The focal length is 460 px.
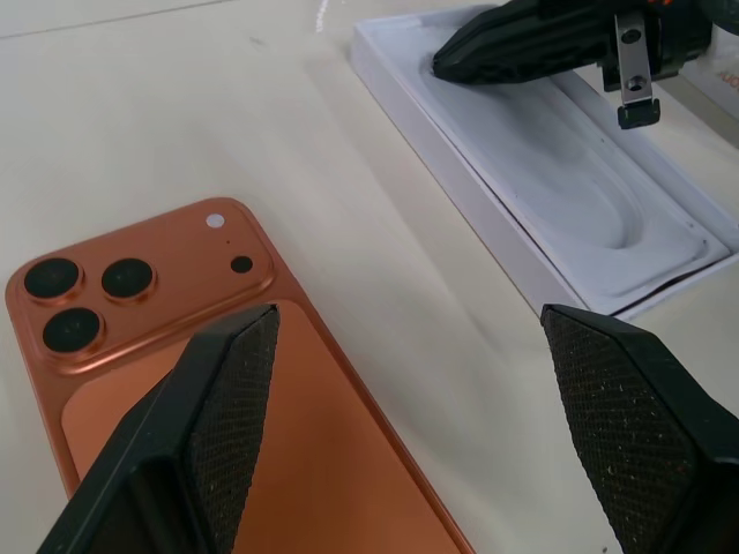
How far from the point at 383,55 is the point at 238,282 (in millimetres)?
143

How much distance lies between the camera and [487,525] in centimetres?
13.3

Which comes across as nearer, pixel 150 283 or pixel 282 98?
pixel 150 283

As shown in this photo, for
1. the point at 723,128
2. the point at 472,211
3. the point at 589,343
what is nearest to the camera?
the point at 589,343

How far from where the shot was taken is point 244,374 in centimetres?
7.9

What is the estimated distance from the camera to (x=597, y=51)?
191 millimetres

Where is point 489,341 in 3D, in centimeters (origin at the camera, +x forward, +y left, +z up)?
(16.9, -4.4, -2.3)

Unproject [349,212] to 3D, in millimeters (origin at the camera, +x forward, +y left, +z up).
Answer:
(195, 8, 28)

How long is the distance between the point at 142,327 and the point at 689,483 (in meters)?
0.13

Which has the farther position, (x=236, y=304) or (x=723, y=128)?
(x=723, y=128)

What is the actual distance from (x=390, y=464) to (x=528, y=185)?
0.14m

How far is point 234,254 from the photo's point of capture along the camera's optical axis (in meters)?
0.15

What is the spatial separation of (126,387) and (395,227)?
4.56 inches

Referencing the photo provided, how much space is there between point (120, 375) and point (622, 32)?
218 millimetres

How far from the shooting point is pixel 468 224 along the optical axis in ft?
0.65

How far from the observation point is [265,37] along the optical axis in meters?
0.25

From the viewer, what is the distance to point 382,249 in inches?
7.34

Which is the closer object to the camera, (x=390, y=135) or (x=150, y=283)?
(x=150, y=283)

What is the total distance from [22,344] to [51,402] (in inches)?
0.78

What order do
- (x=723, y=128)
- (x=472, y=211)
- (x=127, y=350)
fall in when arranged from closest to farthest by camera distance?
(x=127, y=350), (x=472, y=211), (x=723, y=128)

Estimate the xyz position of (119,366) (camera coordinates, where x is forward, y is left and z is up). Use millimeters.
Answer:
(128, 71, -25)

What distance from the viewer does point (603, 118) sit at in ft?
0.76

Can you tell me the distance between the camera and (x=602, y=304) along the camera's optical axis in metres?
0.17
